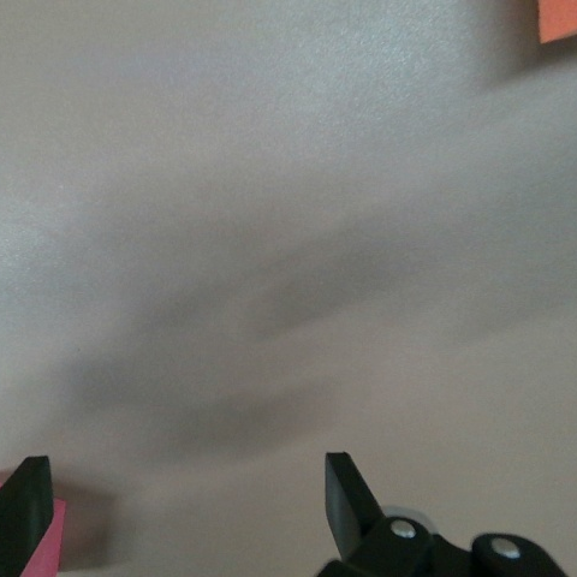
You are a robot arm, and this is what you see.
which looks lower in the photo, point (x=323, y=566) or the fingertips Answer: point (x=323, y=566)
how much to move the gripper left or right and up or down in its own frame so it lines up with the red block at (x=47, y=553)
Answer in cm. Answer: left 8.8 cm / down 10.3 cm
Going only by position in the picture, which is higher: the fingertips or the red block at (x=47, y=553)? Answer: the fingertips
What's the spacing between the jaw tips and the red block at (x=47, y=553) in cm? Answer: 16.3 cm
